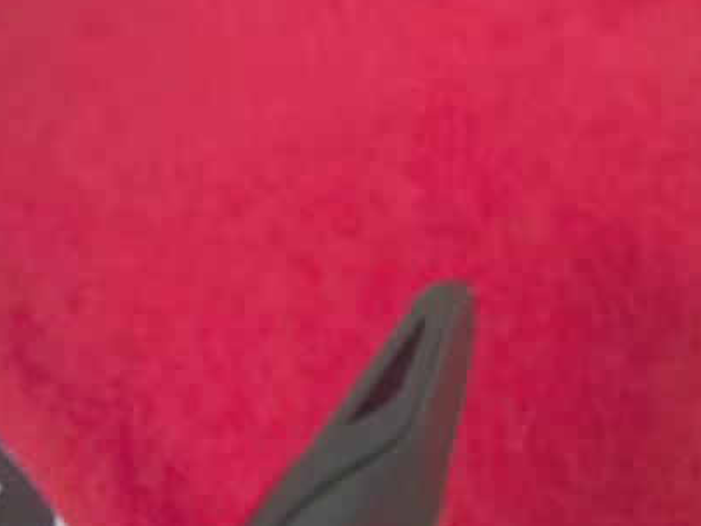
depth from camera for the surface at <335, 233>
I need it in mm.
167
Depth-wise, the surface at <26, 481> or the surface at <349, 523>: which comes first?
surface at <349, 523>
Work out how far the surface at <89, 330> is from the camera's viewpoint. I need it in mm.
181
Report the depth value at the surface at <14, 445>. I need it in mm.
184
